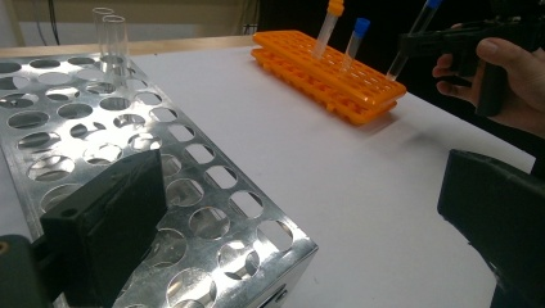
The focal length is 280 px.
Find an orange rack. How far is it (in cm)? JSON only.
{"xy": [356, 94], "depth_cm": 37.7}
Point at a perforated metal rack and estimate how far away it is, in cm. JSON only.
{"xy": [84, 117], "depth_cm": 17.4}
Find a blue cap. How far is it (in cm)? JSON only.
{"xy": [361, 22], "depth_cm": 33.9}
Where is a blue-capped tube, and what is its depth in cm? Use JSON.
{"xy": [428, 13], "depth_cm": 32.9}
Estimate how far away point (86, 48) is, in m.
0.44
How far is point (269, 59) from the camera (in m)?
0.47
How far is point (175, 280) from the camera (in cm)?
11.3
